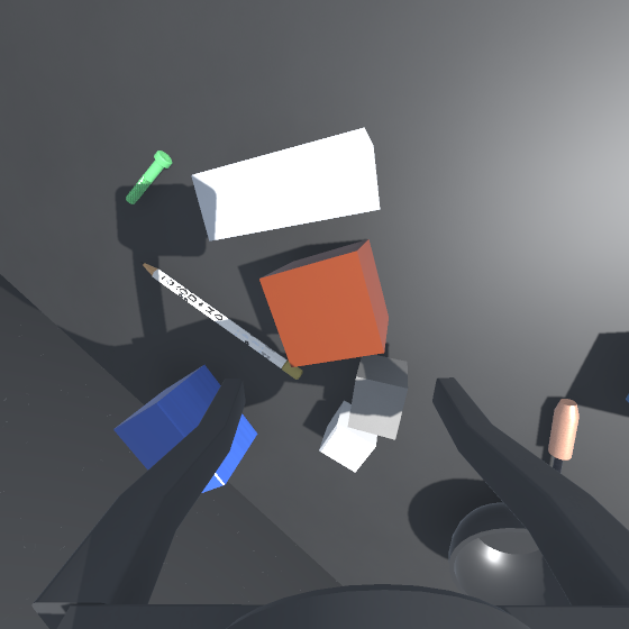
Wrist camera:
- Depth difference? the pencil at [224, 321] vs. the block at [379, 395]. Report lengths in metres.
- Estimated 0.040 metres.
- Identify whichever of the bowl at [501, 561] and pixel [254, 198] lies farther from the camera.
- I think the bowl at [501, 561].
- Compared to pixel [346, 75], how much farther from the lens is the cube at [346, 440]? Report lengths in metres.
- by 0.040 metres
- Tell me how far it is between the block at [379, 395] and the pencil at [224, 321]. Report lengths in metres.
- Approximately 0.112 metres.
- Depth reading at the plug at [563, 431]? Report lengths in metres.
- It's about 0.161 metres away.
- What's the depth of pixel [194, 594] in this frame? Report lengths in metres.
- It's about 0.458 metres away.
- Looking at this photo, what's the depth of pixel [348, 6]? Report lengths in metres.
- About 0.133 metres from the camera.
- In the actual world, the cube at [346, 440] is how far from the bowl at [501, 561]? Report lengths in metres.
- Roughly 0.146 metres.
